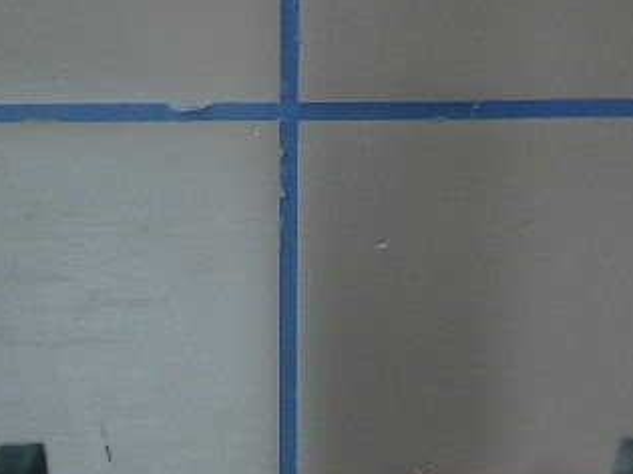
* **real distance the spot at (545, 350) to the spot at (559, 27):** 0.18 meters
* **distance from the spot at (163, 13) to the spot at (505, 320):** 0.25 meters
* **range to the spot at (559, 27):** 0.50 meters
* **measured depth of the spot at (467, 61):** 0.50 meters
